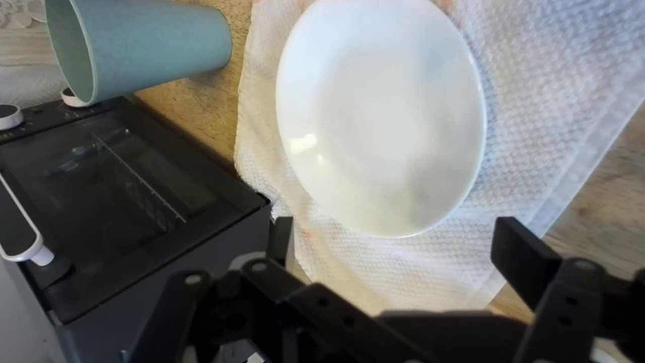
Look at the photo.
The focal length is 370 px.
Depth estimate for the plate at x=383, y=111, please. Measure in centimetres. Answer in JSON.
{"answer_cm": 26.8}
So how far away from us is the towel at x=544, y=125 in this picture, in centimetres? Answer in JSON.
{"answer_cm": 20.3}
